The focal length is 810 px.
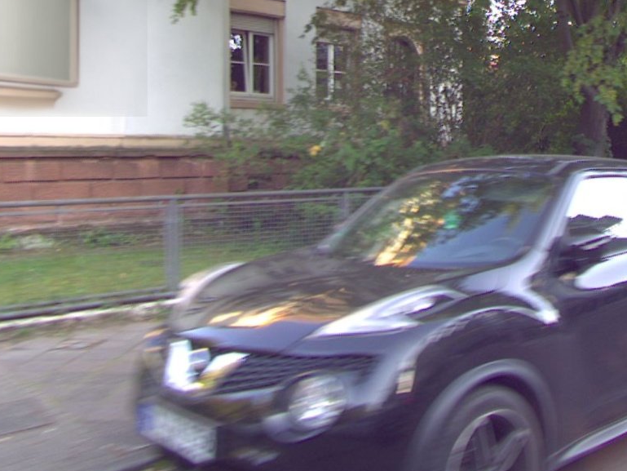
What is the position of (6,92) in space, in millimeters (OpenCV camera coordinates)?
(-4136, -1883, 11257)

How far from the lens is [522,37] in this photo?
40.8 feet

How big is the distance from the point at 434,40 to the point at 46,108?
5.52 metres

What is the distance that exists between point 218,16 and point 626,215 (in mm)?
10151

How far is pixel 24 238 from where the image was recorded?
1134 centimetres

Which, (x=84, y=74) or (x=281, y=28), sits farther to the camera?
(x=281, y=28)

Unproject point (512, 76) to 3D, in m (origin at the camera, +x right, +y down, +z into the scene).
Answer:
(2.87, -2.19, 11.28)

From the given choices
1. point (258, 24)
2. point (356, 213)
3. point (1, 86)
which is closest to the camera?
point (356, 213)

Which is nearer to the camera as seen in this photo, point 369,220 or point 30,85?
point 369,220

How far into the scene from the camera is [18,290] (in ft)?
27.3

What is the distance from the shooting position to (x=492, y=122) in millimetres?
12524

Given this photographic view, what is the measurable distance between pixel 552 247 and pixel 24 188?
8.05 m

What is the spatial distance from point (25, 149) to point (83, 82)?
4.81 feet

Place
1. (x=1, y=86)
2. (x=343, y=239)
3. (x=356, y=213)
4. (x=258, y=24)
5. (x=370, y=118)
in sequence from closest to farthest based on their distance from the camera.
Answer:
(x=343, y=239) < (x=356, y=213) < (x=370, y=118) < (x=1, y=86) < (x=258, y=24)

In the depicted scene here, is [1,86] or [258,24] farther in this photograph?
[258,24]

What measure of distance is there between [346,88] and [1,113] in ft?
16.9

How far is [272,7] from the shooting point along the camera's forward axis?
14935 mm

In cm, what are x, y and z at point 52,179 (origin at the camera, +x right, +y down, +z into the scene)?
(-361, -77, 1164)

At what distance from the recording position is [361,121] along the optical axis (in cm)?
1038

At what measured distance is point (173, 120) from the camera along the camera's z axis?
1295 centimetres

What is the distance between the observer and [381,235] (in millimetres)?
4153

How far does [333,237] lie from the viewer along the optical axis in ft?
15.0

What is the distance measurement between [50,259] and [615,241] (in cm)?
771
